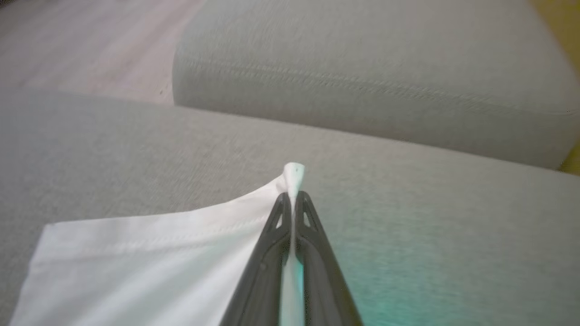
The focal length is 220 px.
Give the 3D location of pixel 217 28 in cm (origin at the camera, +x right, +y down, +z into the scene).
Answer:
(-10.1, -21.1, 30.3)

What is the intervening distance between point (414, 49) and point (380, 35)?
0.145 ft

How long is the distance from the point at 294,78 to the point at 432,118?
0.168 metres

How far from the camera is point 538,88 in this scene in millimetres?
238

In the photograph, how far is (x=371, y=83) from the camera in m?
0.253

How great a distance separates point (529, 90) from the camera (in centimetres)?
23.7

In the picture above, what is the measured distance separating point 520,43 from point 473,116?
0.137 meters

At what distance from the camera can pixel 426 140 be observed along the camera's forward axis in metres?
0.267

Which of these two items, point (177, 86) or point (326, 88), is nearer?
point (326, 88)

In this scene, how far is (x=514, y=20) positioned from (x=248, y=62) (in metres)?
0.385

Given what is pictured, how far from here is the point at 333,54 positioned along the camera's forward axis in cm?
26.3

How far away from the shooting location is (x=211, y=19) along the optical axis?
319 millimetres

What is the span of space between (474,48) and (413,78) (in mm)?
93

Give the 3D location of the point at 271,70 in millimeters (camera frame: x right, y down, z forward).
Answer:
(-23, -135, 271)

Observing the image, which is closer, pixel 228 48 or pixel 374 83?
pixel 374 83

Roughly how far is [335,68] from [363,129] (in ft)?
0.262

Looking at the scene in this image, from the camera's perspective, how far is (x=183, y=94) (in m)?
0.312

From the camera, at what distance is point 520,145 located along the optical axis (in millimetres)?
252

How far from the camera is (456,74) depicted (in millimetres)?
244

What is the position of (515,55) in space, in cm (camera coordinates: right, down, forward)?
(27.2, -15.3, 25.4)
